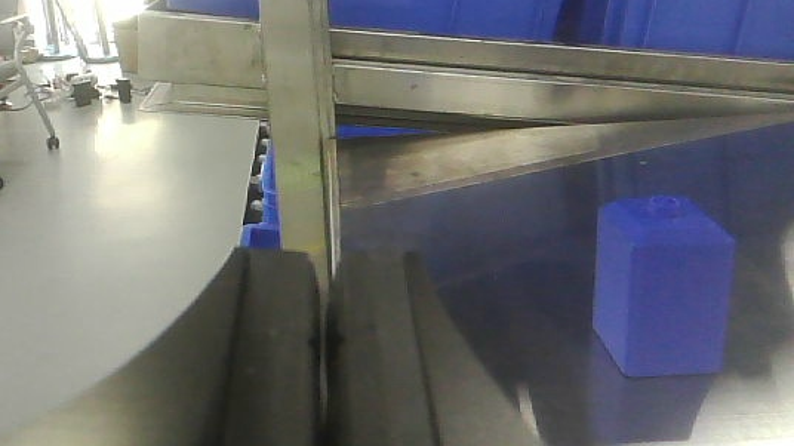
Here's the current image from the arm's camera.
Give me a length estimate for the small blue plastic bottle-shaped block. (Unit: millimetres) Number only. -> 80
